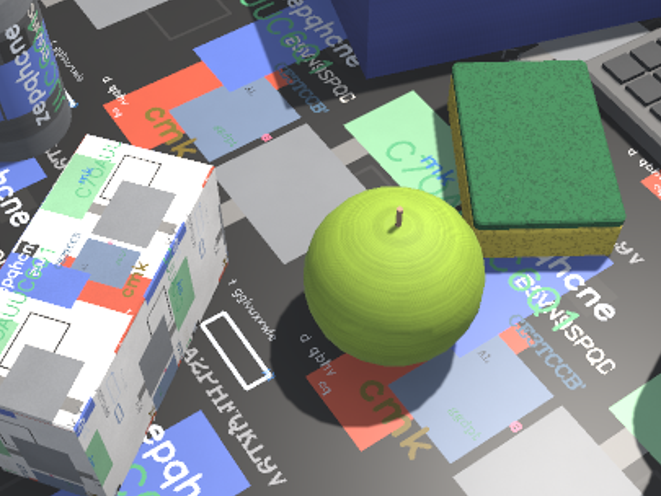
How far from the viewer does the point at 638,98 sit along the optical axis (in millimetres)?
504

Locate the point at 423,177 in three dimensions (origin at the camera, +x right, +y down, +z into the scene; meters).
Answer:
(0.047, -0.036, 0.493)

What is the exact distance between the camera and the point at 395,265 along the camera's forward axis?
375mm

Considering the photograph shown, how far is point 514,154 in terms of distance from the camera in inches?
18.24

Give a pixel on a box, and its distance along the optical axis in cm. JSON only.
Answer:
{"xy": [88, 318], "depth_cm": 35.8}

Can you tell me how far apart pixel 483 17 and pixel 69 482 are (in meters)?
0.323

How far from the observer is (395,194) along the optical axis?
0.397 metres

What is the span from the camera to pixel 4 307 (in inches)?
14.22

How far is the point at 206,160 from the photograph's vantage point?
500 mm

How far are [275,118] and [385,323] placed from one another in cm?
17.9

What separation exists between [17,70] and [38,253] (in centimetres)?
12.4

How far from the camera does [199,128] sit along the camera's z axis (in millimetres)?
514

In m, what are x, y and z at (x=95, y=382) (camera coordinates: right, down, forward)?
(-0.085, 0.049, 0.342)

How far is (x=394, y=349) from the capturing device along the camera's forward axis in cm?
38.7
